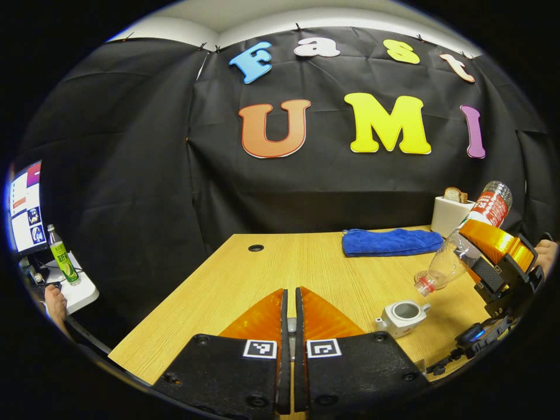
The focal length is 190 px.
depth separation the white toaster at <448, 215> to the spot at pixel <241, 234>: 11.6in
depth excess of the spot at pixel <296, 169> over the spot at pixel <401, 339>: 19.9in
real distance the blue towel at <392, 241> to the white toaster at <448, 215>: 10.4in
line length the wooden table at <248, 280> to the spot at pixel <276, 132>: 23.6in
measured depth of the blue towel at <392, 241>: 19.0in
